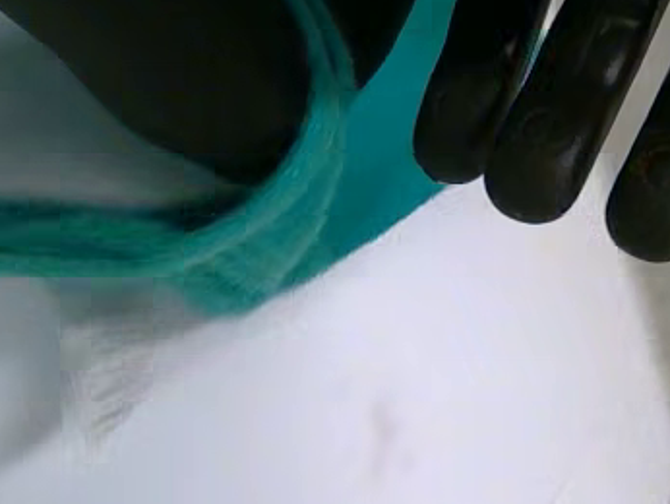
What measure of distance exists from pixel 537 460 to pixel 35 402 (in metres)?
0.302

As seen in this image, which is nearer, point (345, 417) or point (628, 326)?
point (345, 417)

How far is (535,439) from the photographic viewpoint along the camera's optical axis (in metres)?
0.439

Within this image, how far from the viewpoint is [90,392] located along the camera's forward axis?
0.779ft

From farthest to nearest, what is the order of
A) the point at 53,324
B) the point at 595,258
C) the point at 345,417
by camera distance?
the point at 595,258 → the point at 345,417 → the point at 53,324

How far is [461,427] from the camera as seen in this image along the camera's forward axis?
15.07 inches

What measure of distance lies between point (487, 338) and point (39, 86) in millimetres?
266

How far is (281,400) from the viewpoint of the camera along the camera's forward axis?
29.4 cm

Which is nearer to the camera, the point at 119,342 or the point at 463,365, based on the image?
the point at 119,342

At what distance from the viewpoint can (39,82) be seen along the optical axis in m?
0.244

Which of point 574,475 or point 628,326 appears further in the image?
point 628,326

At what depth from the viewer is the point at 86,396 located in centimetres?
23.6

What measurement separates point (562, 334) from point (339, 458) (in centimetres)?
24.0

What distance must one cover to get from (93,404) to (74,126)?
0.283ft

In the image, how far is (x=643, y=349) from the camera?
62.3 cm

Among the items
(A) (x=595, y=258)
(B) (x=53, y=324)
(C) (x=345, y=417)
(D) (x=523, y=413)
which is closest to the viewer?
(B) (x=53, y=324)

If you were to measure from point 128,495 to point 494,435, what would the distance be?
0.222m

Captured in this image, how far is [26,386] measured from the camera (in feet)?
0.734

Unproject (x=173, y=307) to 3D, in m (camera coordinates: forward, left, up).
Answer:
(0.264, 0.053, -0.018)

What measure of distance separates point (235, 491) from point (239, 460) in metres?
0.010

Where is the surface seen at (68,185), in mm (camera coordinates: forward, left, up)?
(245, 81, 21)

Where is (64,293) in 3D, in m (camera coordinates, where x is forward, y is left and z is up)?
(0.236, 0.079, -0.012)

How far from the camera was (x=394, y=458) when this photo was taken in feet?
1.107
